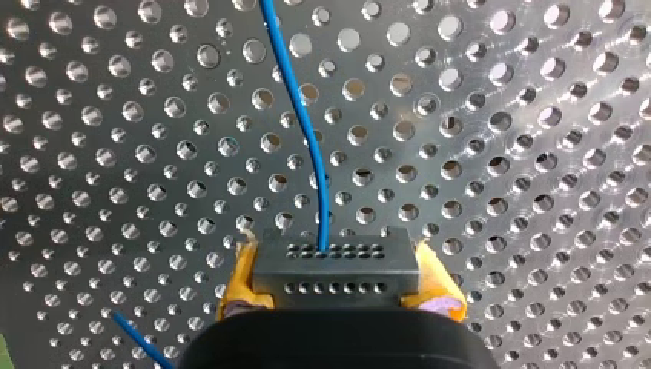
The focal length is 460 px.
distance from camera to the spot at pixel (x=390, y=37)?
~18.8 cm
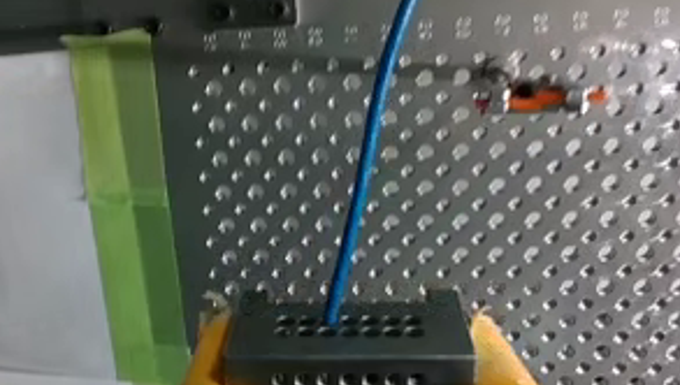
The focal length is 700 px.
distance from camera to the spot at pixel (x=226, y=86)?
~40.2 cm
